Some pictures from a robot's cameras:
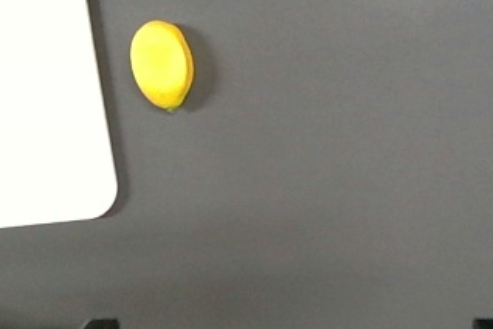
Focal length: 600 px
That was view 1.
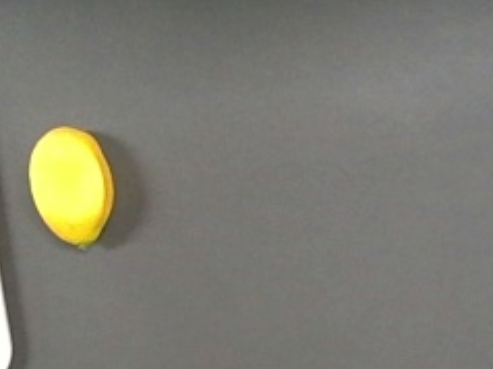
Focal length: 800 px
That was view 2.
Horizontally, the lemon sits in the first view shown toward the left.
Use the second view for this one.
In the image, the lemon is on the left.
